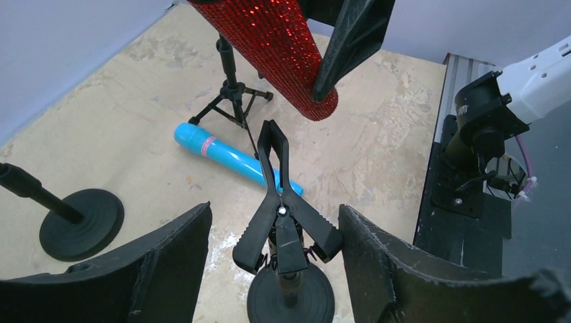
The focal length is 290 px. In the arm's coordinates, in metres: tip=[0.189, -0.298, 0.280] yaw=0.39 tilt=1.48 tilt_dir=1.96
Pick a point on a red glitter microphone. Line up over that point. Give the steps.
Red glitter microphone: pixel (262, 26)
Where the gripper would land: (274, 211)
Gap right in the image ≈ -0.003 m
Gap up in the image ≈ 0.062 m
Image right, in the arm's axes = (cos(yaw), sin(yaw)) = (cos(0.39), sin(0.39)) = (0.925, 0.380)
Image up, in the arm's axes = (-sin(yaw), cos(yaw)) = (-0.380, 0.925)
Move = gap right * image right + gap up * image up = -0.003 * (0.925, 0.380) + 0.062 * (-0.380, 0.925) = (-0.026, 0.056) m
Goal = tip + move = (0.189, -0.298) + (-0.026, 0.056) = (0.163, -0.242) m
Distance to move = sqrt((-0.026)^2 + 0.056^2) = 0.062 m
Already lined up (within 0.02 m)? 0.062 >= 0.02, so no
